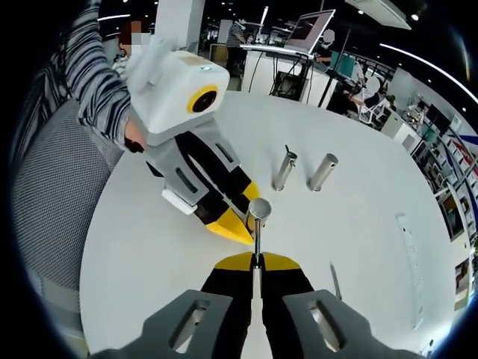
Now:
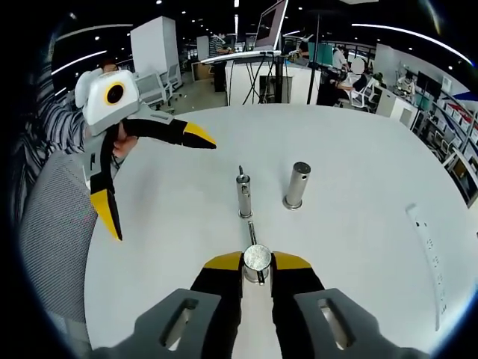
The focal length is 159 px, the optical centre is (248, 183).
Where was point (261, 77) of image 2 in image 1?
[278, 72]
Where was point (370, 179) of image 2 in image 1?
[371, 184]
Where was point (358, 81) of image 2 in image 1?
[371, 99]
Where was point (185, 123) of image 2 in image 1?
moved
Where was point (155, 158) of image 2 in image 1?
hidden
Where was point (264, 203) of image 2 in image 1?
[291, 182]
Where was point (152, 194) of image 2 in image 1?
hidden
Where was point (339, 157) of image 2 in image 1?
[349, 160]
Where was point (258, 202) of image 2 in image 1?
[286, 180]
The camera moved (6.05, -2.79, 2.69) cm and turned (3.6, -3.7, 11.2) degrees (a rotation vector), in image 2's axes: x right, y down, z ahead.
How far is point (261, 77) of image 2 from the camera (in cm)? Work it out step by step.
In image 1: (278, 72)
Lens distortion: too large to triangulate
Depth by eye ~ 164.7 cm
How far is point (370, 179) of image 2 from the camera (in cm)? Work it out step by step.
In image 1: (371, 184)
Lens distortion: too large to triangulate
Depth by eye ~ 23.3 cm
